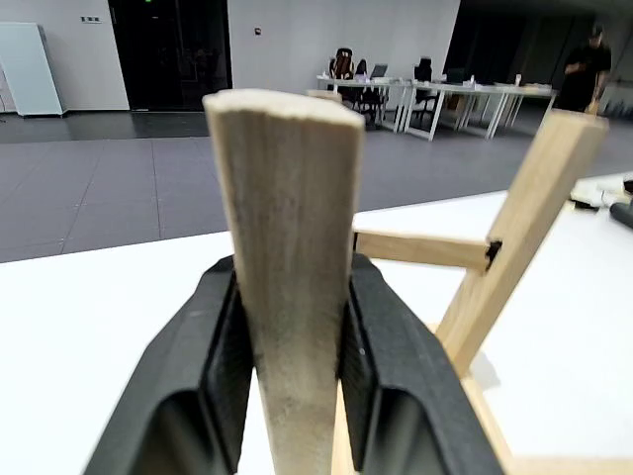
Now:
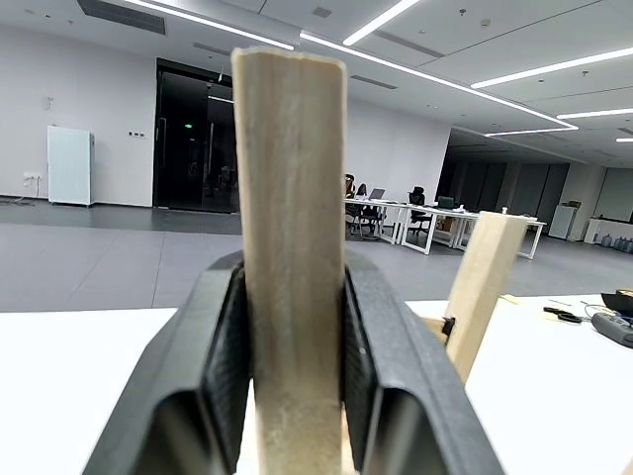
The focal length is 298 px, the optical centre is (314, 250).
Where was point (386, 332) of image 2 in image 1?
on the gripper
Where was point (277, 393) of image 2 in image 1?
moved
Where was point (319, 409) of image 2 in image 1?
moved
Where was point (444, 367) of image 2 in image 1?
on the gripper
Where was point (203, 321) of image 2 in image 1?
on the gripper
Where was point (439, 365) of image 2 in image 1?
on the gripper
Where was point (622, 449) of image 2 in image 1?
out of view
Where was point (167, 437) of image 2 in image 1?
on the gripper
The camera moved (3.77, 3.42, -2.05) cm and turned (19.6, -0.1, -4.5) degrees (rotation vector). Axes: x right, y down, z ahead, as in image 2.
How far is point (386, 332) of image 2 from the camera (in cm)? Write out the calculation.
In image 1: it moves with the camera, so can't triangulate
Estimated depth ≈ 5.9 cm
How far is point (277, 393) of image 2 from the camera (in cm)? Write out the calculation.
In image 1: it moved, so can't triangulate
Estimated depth ≈ 7.9 cm
